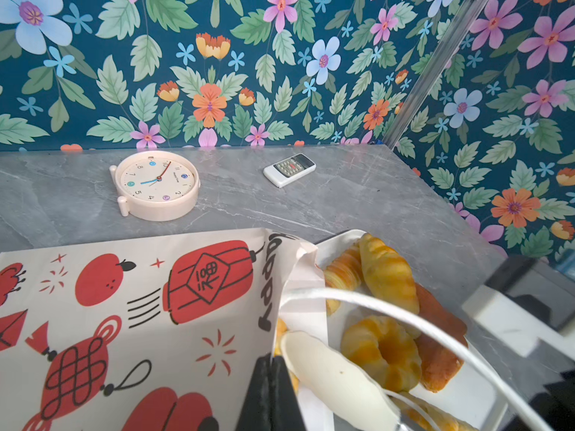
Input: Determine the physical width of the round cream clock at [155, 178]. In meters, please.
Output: 0.123 meters
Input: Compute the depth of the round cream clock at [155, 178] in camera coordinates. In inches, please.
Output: 16.1 inches
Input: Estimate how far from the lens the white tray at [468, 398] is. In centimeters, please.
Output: 33.6 centimeters
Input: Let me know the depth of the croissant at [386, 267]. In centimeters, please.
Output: 34.6 centimeters
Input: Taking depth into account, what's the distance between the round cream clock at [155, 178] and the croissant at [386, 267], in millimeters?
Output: 373 millimeters
